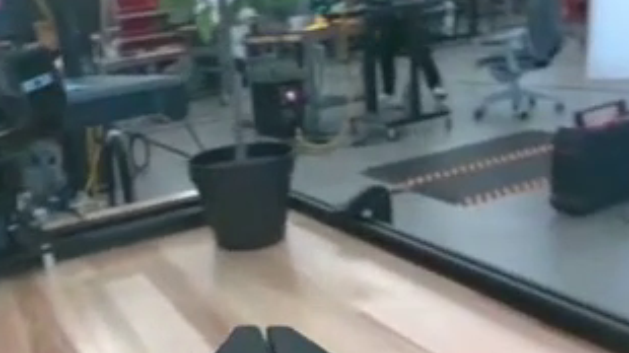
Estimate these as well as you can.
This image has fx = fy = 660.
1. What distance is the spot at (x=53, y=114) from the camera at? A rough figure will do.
0.60 m
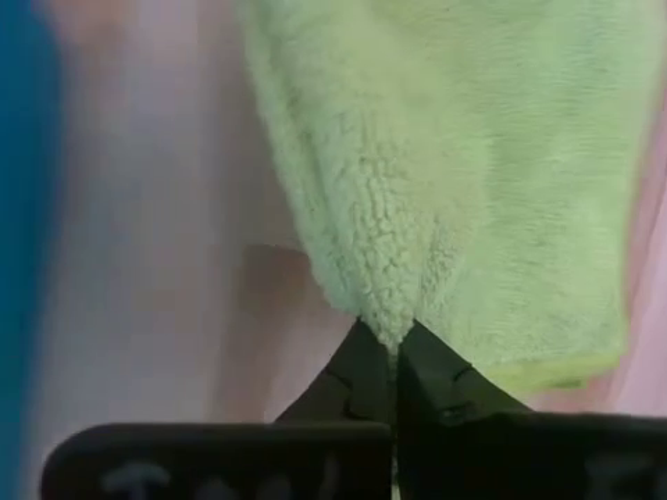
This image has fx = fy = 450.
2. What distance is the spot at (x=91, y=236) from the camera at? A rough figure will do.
0.14 m
